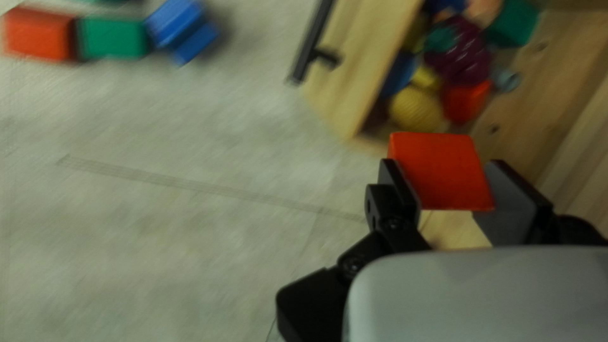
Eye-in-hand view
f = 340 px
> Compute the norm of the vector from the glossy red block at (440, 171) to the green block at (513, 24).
~9.5 inches
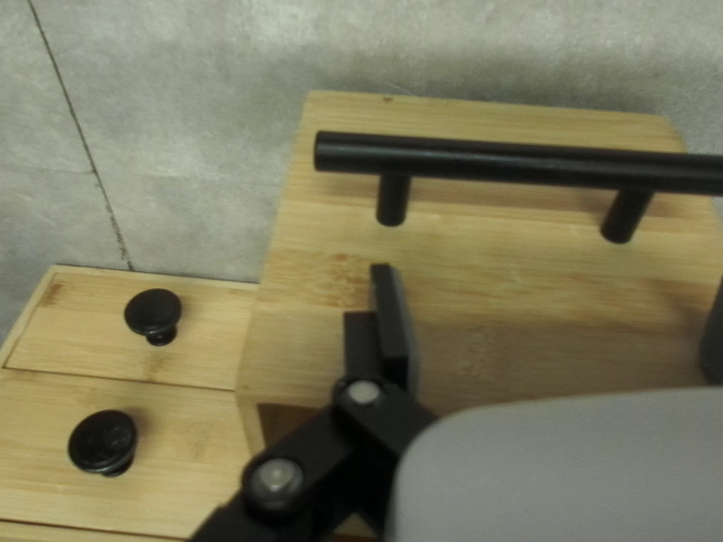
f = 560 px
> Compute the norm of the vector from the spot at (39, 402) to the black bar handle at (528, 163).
~10.6 inches
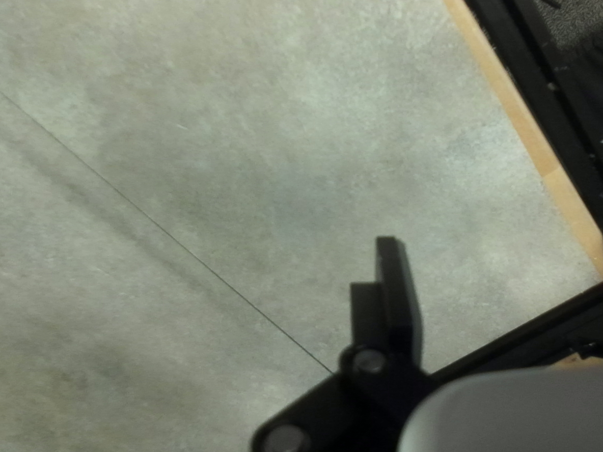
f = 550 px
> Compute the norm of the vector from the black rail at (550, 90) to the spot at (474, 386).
~7.8 inches
